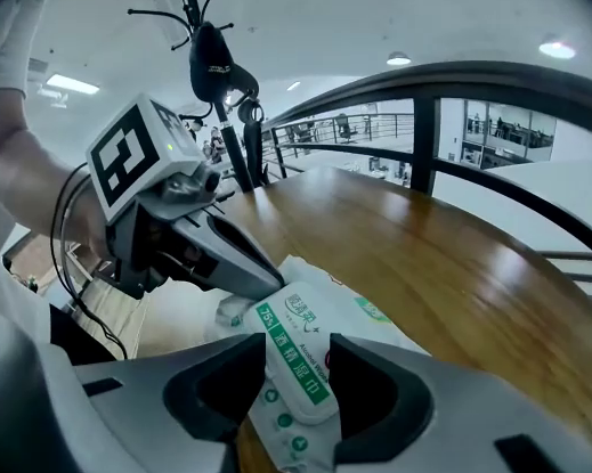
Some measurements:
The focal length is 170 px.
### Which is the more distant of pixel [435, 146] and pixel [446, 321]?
pixel [435, 146]

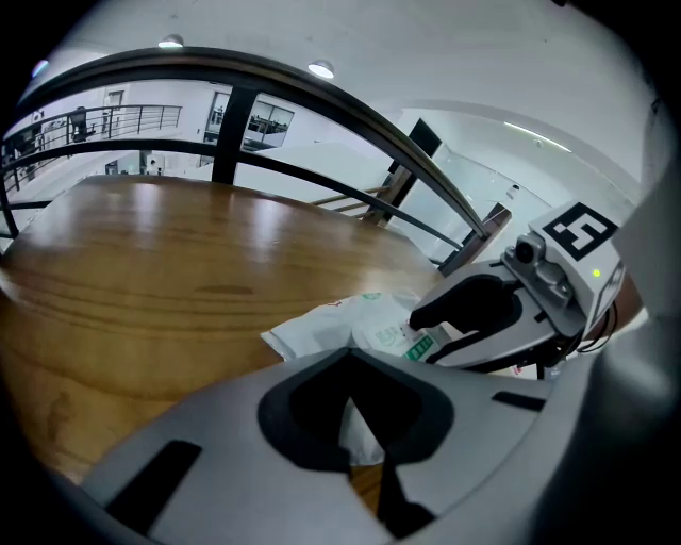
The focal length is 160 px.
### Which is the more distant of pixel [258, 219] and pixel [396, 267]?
pixel [396, 267]

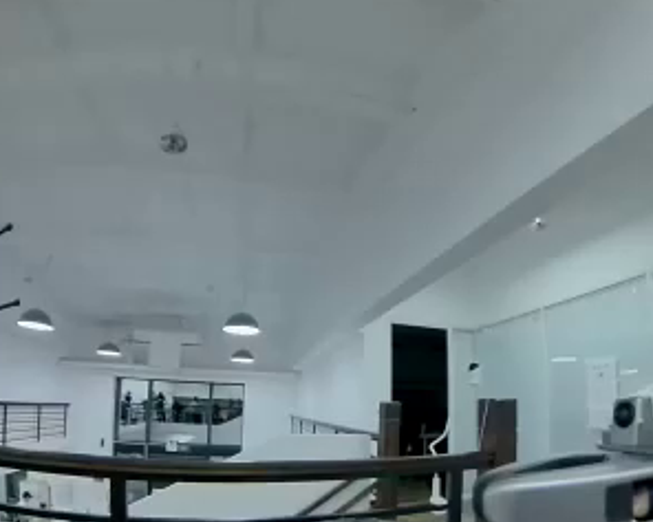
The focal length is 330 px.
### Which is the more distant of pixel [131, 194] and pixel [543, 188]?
pixel [131, 194]

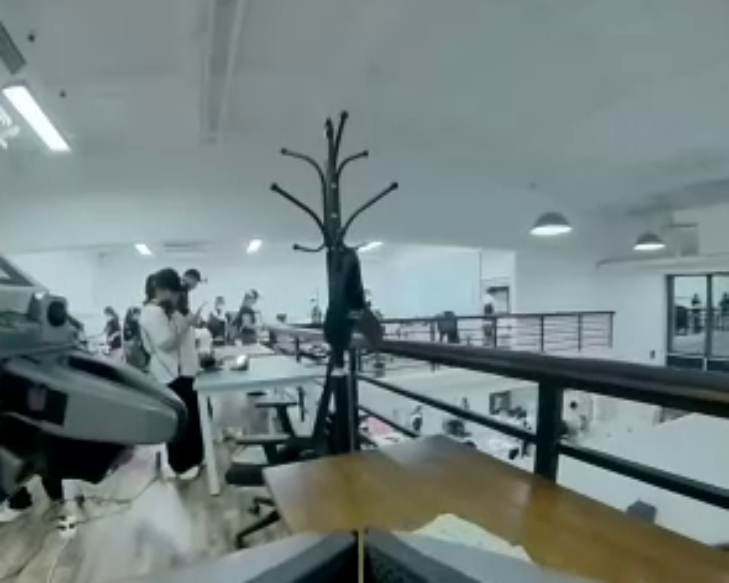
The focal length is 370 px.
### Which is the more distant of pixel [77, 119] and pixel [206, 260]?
pixel [206, 260]

